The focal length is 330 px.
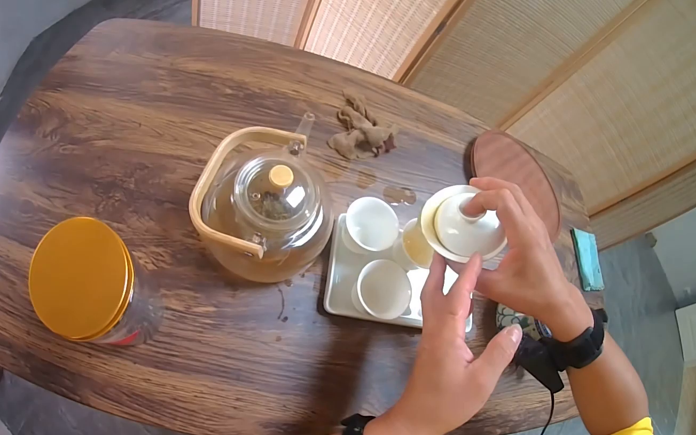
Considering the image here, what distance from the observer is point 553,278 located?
254mm

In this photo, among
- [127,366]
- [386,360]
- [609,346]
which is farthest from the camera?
[386,360]

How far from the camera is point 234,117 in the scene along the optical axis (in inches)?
16.97

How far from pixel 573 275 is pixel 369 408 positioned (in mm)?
515

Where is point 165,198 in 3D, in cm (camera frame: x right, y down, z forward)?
(-21.9, -2.7, 35.3)

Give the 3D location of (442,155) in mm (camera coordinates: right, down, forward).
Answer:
(163, -110, 550)

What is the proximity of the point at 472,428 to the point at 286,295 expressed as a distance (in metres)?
0.316

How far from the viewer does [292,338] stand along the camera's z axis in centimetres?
34.3

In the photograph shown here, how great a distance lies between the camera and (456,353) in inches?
8.85

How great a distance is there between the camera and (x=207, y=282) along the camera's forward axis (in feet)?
1.093

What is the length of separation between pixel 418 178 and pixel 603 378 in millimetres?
384

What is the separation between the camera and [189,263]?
33.3 cm

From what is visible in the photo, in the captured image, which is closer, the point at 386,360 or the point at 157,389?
the point at 157,389

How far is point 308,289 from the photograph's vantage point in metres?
0.369

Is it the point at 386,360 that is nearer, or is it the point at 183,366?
the point at 183,366

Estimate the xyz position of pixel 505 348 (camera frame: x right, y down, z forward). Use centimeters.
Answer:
(12.3, 9.9, 21.8)

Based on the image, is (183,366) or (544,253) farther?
(183,366)

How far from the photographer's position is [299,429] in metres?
0.301

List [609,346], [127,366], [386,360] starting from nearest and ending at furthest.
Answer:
1. [609,346]
2. [127,366]
3. [386,360]

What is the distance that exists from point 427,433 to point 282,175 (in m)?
0.240

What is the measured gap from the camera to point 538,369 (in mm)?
263

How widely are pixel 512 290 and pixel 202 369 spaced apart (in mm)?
318

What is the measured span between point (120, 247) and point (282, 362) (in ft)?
0.721
